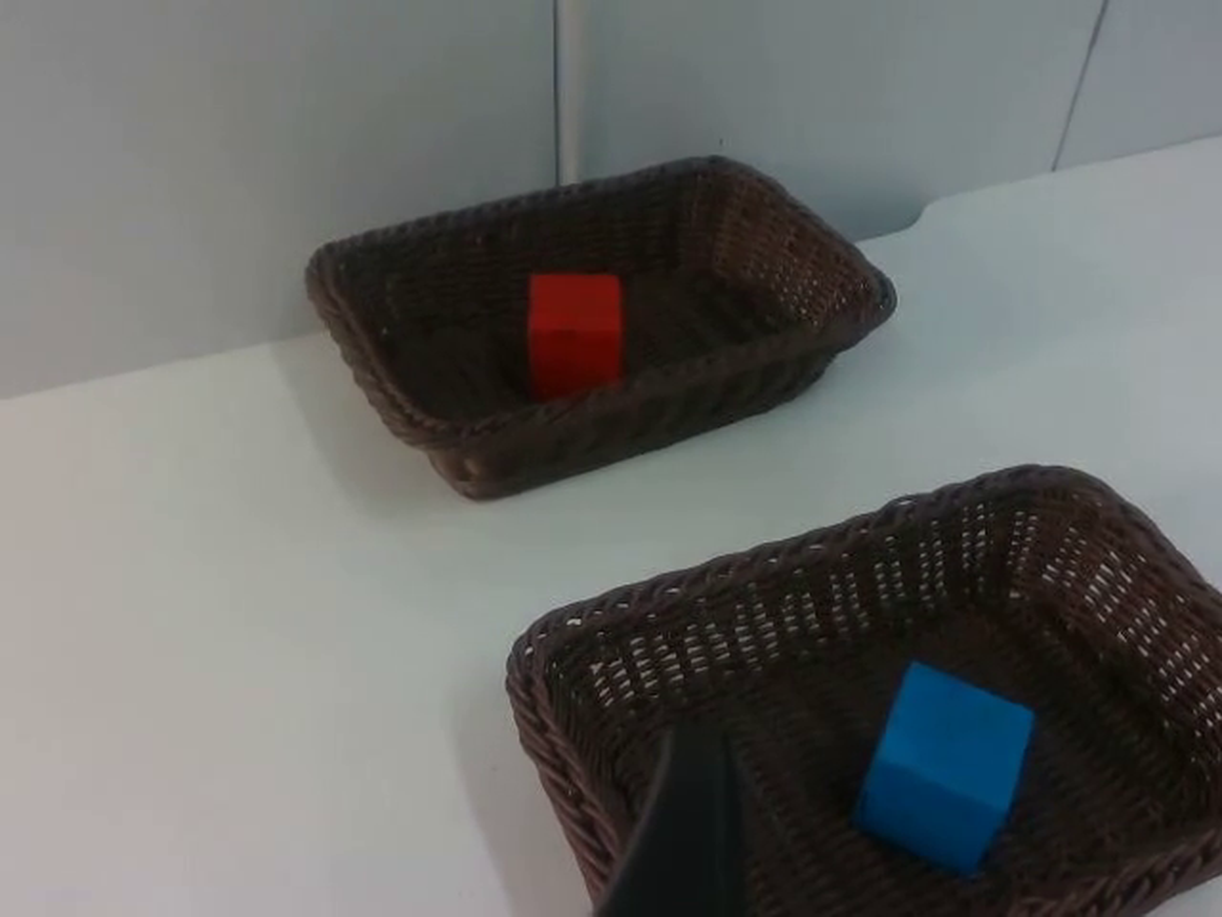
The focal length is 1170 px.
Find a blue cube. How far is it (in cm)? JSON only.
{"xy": [940, 788], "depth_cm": 42.6}
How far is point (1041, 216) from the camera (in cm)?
84.2
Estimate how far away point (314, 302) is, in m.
0.622
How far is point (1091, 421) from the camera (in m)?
0.677
